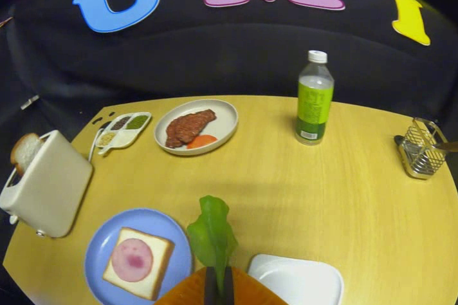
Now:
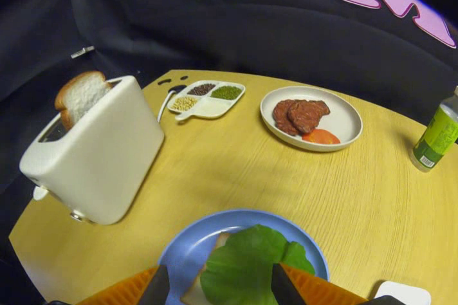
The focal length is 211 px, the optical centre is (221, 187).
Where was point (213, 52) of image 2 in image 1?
[129, 86]
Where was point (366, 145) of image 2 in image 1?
[246, 137]
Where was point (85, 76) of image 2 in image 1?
[25, 137]
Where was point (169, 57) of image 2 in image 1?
[101, 96]
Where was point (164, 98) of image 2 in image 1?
[94, 137]
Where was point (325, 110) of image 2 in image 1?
[210, 117]
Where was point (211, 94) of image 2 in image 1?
[126, 126]
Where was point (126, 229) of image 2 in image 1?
[73, 238]
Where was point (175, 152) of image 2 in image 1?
[99, 178]
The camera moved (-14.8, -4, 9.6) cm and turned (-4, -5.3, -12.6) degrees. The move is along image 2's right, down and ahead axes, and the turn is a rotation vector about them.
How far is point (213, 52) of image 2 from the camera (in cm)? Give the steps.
Same point in image 1: (129, 86)
Lens distortion: too large to triangulate
Depth by eye ≈ 52.1 cm
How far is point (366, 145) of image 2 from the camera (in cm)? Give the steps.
Same point in image 1: (246, 137)
Lens distortion: too large to triangulate
Depth by eye ≈ 32.1 cm
